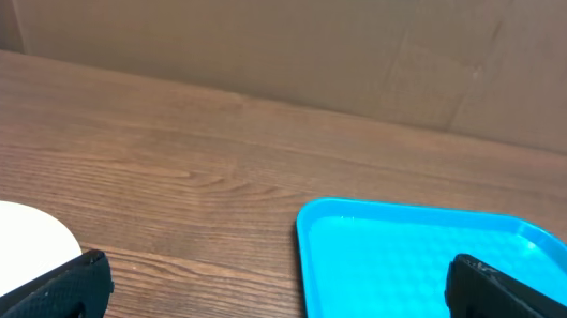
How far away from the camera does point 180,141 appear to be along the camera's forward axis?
17.40 inches

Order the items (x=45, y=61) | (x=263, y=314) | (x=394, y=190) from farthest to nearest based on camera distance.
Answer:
(x=45, y=61) → (x=394, y=190) → (x=263, y=314)

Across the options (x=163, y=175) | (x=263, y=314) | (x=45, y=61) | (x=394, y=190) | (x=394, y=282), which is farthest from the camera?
(x=45, y=61)

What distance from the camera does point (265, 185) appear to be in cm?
39.8

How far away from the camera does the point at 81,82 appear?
52.5cm

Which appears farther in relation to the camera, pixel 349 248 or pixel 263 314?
pixel 349 248

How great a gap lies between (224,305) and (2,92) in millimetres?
437

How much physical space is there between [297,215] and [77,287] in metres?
0.267

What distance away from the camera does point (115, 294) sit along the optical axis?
0.830 feet

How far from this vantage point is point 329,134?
0.540 m

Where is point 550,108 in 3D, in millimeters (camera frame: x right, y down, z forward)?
(467, -88, 608)

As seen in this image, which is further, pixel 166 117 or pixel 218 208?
pixel 166 117

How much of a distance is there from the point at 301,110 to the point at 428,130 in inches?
9.18

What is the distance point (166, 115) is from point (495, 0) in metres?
0.513

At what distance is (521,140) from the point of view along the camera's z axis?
2.119 ft

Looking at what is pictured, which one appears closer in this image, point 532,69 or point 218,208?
point 218,208

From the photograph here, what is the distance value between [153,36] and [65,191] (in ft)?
1.114

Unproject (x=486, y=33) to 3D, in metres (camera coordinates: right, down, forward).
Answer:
(0.317, -0.196, 0.538)

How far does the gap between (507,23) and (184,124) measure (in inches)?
20.10

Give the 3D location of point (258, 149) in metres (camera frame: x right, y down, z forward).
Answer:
(-0.033, -0.013, 0.463)

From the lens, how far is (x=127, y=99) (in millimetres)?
509

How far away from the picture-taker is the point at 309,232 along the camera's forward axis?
0.342 meters

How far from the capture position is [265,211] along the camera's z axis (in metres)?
0.362
